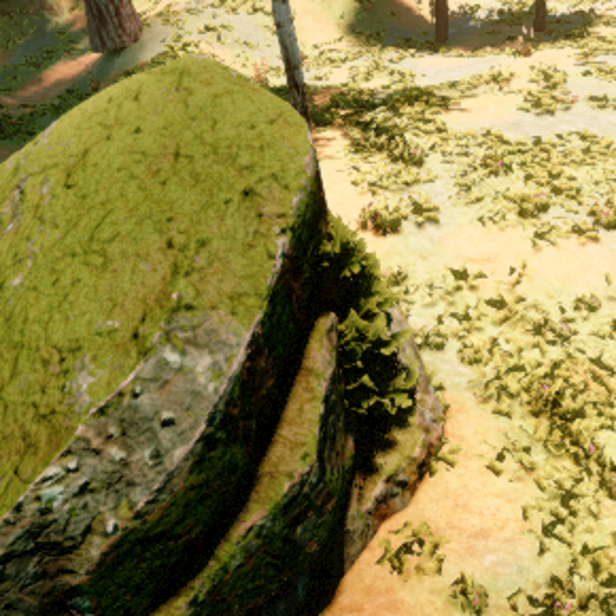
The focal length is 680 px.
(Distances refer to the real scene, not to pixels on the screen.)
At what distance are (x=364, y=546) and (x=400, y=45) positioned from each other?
846 inches

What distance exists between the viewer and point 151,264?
5.77 meters

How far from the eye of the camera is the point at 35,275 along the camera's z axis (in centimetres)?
631

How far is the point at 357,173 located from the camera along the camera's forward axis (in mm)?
13373

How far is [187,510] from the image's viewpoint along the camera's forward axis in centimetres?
531

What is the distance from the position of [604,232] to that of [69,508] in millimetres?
10423

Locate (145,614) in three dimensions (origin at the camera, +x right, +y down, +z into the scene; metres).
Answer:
(-1.43, 2.67, 5.67)

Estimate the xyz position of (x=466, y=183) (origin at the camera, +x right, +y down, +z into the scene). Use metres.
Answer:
(2.90, -2.29, 13.18)

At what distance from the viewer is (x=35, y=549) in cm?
495

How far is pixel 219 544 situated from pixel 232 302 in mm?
2152

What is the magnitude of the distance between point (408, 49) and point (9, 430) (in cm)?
2163

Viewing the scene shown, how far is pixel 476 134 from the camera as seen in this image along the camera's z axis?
1478 centimetres

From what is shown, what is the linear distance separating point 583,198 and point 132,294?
399 inches

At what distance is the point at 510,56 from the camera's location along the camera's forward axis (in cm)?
2190

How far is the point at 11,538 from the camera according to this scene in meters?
4.84

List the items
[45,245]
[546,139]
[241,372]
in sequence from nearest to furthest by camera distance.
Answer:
[241,372] → [45,245] → [546,139]

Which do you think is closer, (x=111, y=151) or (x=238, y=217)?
(x=238, y=217)

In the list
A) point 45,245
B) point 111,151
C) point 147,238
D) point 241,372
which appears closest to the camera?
point 241,372

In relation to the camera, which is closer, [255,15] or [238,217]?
[238,217]

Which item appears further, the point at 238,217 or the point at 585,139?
the point at 585,139

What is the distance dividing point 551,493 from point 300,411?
3876 mm

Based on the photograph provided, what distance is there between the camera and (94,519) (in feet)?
16.4

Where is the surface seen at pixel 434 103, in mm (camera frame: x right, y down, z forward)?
(2822, -4671, 16227)
